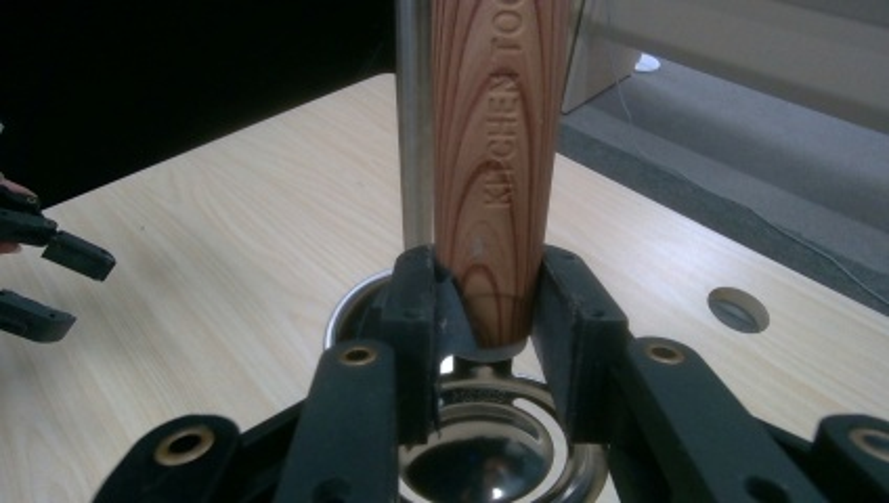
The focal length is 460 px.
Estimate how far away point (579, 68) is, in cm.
202.6
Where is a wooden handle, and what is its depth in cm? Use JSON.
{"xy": [497, 36], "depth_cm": 7.5}
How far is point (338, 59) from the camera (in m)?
1.496
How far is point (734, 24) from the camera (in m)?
1.521
